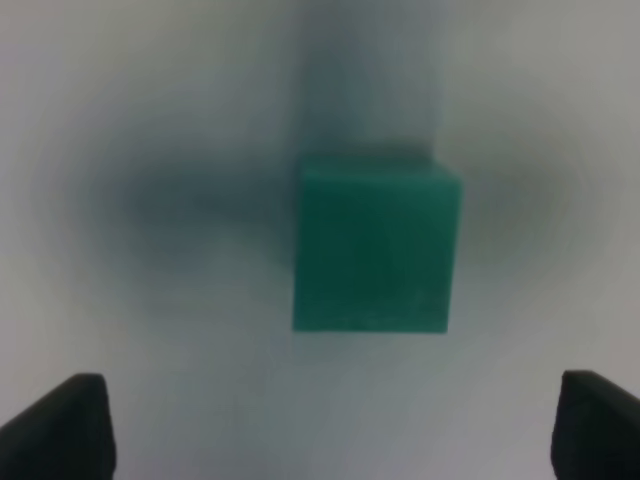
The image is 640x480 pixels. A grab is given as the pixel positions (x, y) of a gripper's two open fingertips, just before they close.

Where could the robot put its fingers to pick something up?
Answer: [[266, 227], [474, 236]]

